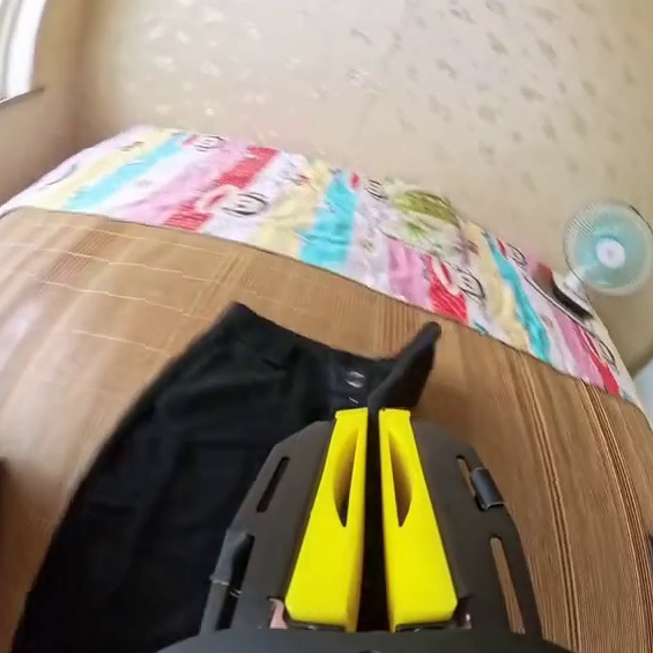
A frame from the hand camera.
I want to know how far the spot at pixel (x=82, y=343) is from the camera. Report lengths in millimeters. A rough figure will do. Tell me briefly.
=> Its depth is about 429 millimetres.
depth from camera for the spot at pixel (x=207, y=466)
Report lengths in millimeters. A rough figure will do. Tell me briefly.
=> Roughly 342 millimetres from the viewpoint.
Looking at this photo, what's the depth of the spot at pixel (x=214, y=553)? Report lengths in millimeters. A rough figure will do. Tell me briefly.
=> I'd say 274 millimetres.
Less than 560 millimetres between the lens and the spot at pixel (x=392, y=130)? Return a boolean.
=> false
